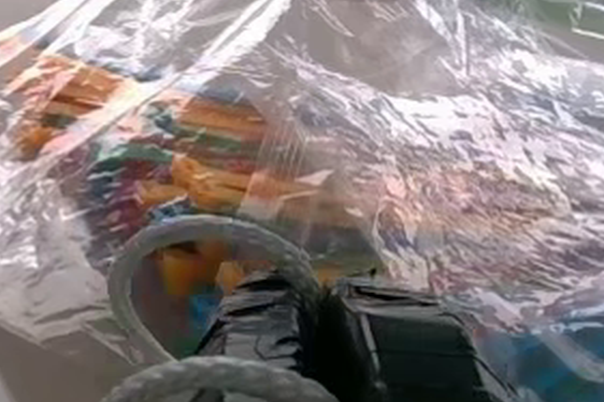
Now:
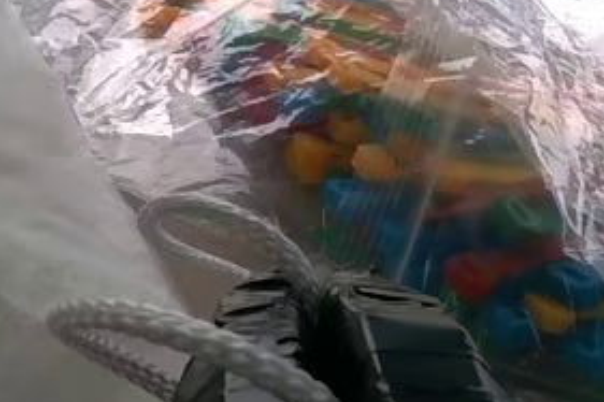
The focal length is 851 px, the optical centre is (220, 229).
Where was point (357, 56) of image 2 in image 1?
[216, 178]
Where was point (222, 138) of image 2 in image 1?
[91, 263]
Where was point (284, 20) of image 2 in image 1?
[146, 143]
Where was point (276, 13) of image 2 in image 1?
[137, 138]
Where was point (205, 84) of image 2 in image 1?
[71, 211]
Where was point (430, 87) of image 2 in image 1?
[285, 203]
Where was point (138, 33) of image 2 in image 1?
[11, 155]
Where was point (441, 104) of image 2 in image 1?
[296, 217]
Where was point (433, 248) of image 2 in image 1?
hidden
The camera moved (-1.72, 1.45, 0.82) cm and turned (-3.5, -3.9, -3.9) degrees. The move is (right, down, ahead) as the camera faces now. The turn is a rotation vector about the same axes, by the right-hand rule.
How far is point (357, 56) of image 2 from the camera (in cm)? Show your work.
In image 1: (216, 178)
Lens distortion: small
With the camera's turn undone = (216, 178) rotated by (3.5, 3.9, 3.9) degrees = (279, 127)
Parallax in x = 279 − 357 = -78 px
Pixels from centre = 279 − 220 = 59 px
Depth = (focal length × move right − pixels from centre × move ahead) ÷ parallax = (851 × (-1.72) − 59 × 0.82) ÷ (-78) = (-1463.72 − 48.38) ÷ (-78) = -1512.1 ÷ (-78) = 19.4 cm
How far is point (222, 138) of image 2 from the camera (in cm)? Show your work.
In image 1: (91, 263)
Lens distortion: small
With the camera's turn undone = (91, 263) rotated by (3.5, 3.9, 3.9) degrees = (150, 204)
Parallax in x = 150 − 222 = -72 px
Pixels from centre = 150 − 220 = -70 px
Depth = (focal length × move right − pixels from centre × move ahead) ÷ parallax = (851 × (-1.72) − (-70) × 0.82) ÷ (-72) = (-1463.72 − (-57.4)) ÷ (-72) = -1406.32 ÷ (-72) = 19.5 cm
